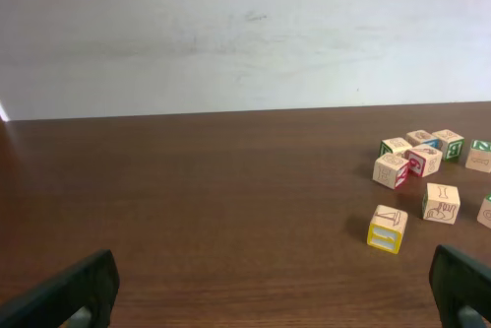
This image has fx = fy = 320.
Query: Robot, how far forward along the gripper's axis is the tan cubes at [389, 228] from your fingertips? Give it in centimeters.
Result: Roughly 16.9 cm ahead of the tips.
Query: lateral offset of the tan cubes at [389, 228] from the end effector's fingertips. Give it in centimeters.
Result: 10.8 cm to the right.
